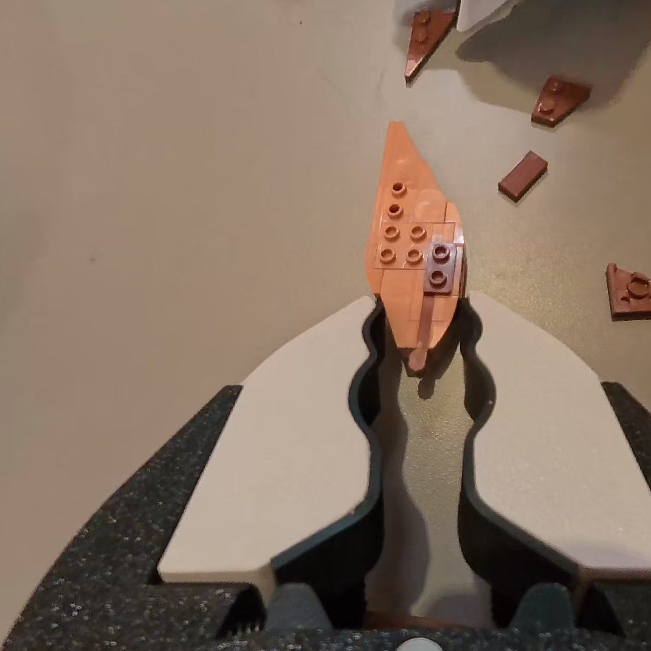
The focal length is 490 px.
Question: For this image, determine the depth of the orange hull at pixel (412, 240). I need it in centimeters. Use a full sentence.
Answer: The depth of the orange hull at pixel (412, 240) is 14.3 centimeters.

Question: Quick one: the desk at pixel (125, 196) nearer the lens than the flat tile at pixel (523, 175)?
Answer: No

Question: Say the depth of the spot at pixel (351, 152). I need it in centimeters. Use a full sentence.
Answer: The depth of the spot at pixel (351, 152) is 17.4 centimeters.

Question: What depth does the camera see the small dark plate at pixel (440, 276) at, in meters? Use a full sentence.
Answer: The depth of the small dark plate at pixel (440, 276) is 0.133 meters.

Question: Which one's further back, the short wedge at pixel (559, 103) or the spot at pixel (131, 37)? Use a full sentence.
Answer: Of the short wedge at pixel (559, 103) and the spot at pixel (131, 37), the more remote from the camera is the spot at pixel (131, 37).

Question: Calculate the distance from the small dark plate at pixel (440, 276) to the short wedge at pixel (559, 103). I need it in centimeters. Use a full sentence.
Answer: The segment joining the small dark plate at pixel (440, 276) and the short wedge at pixel (559, 103) has a length of 7.8 centimeters.

